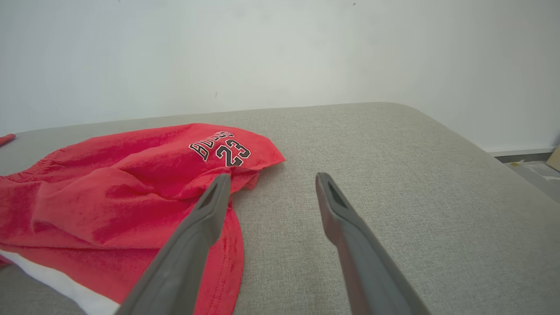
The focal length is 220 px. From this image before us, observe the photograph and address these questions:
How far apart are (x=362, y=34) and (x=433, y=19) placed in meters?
0.191

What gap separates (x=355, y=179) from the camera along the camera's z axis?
26.2cm

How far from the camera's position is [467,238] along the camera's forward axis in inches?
7.82

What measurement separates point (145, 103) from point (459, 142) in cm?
77.1

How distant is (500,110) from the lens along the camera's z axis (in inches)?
27.18

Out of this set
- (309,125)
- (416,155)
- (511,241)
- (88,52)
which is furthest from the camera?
(88,52)

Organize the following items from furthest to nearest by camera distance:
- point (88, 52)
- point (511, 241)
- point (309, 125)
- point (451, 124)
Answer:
point (451, 124)
point (88, 52)
point (309, 125)
point (511, 241)

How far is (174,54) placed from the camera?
1.834ft

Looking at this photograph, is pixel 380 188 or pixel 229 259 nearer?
pixel 229 259

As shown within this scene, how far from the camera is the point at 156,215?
19.2 centimetres

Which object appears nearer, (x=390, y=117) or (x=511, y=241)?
(x=511, y=241)

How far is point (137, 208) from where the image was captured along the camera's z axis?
0.600ft

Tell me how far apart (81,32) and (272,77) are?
1.666ft

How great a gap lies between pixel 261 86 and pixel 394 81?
398 mm

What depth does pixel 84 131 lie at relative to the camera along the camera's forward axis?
1.318 feet

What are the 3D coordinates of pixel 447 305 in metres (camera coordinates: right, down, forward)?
(0.130, 0.104, 0.160)

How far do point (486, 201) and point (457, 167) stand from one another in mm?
62

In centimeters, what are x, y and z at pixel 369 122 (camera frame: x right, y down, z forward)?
(16.4, -9.4, 39.3)

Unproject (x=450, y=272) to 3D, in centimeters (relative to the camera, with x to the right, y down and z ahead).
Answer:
(14.5, 8.6, 17.7)

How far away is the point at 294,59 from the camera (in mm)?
585

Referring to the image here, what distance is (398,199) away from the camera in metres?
0.237

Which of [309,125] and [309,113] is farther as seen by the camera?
[309,113]

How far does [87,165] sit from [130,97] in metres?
0.463
